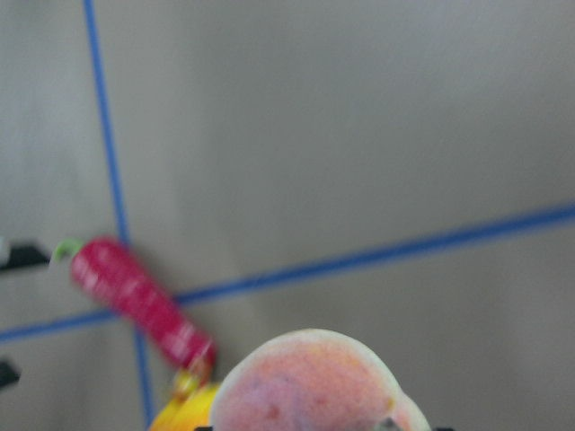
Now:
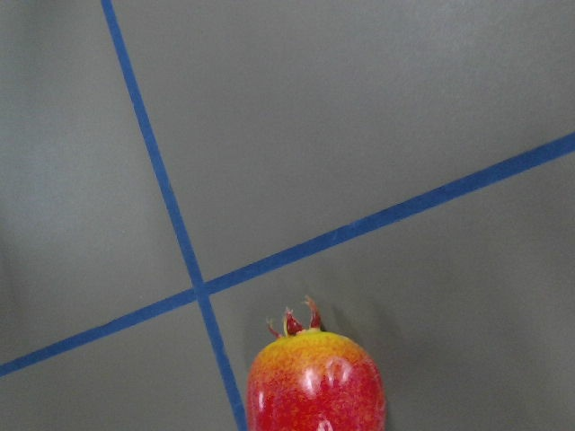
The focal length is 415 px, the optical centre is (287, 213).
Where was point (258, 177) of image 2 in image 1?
[197, 208]
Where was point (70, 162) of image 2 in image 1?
[29, 158]
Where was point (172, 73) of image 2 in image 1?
[132, 92]
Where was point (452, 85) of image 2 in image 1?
[375, 161]
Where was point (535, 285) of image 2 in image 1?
[412, 351]
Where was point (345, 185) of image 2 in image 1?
[271, 231]
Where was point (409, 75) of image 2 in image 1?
[340, 143]
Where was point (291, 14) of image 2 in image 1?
[247, 61]
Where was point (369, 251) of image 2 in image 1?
[282, 295]
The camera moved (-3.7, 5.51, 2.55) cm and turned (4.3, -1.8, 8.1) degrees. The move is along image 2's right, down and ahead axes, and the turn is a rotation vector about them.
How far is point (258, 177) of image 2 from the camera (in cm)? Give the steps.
Match in image 1: (197, 208)
Lens distortion: small
With the camera's turn undone = (197, 208) rotated by (-4.3, 1.8, -8.1) degrees = (213, 251)
Parallax in y = 251 − 177 = 74 px
Pixels from centre = 251 − 213 = 38 px
Depth = (focal length × move down − pixels from centre × move ahead) / parallax = (415 × 5.51 − 38 × 2.55) / 74 = (2286.65 − 96.9) / 74 = 2189.75 / 74 = 29.6 cm
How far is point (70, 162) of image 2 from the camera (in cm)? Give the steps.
Match in image 1: (29, 158)
Lens distortion: small
With the camera's turn undone = (29, 158) rotated by (-4.3, 1.8, -8.1) degrees = (45, 225)
Parallax in y = 225 − 162 = 63 px
Pixels from centre = 225 − 213 = 12 px
Depth = (focal length × move down − pixels from centre × move ahead) / parallax = (415 × 5.51 − 12 × 2.55) / 63 = (2286.65 − 30.6) / 63 = 2256.05 / 63 = 35.8 cm
